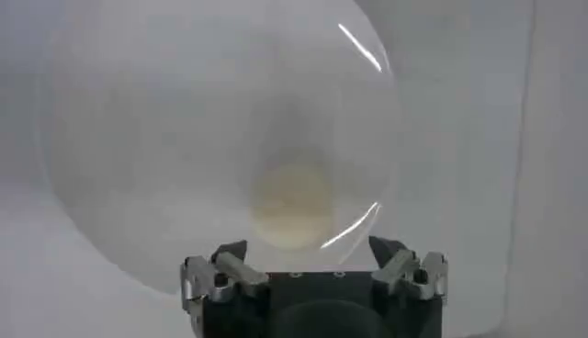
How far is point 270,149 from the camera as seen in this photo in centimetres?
28.5

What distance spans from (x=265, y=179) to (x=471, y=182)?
264mm

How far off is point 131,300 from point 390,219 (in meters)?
0.265

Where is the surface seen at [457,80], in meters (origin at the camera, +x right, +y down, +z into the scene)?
(0.193, -0.112, 0.357)

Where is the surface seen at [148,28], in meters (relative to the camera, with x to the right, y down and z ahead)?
(-0.120, -0.117, 0.240)

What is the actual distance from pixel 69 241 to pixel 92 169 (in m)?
0.062

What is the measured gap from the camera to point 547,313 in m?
0.363

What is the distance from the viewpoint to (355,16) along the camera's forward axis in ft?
0.925

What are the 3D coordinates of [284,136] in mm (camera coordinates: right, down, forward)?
(-11, -35, 288)

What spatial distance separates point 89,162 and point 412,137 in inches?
12.36

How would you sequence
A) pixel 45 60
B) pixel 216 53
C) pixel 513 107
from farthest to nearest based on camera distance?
pixel 513 107 → pixel 216 53 → pixel 45 60

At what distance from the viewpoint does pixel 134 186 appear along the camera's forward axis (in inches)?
9.70

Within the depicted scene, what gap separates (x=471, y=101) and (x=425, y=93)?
0.232 ft

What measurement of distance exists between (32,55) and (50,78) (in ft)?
0.111

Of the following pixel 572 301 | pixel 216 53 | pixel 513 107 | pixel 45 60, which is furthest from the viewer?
pixel 513 107

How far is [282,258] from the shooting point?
0.293 m

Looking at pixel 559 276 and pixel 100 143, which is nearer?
pixel 100 143

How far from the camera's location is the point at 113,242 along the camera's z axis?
0.236 meters

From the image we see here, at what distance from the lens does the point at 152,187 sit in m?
0.252

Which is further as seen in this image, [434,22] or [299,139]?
[434,22]

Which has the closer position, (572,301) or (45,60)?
(45,60)

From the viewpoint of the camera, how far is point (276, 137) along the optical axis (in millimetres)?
286

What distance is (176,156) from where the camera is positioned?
0.258 meters
